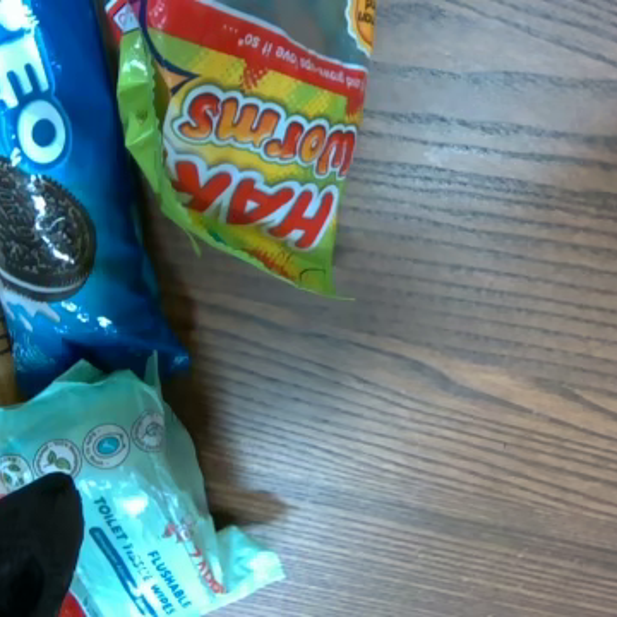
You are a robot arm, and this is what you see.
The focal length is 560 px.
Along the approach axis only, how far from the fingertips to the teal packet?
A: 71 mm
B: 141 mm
A
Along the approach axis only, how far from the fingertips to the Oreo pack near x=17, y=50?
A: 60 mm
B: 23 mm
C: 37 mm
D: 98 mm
D
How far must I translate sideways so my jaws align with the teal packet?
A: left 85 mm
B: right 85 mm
A
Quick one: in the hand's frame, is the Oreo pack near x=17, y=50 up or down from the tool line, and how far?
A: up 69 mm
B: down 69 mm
A
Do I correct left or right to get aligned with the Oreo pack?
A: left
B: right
A
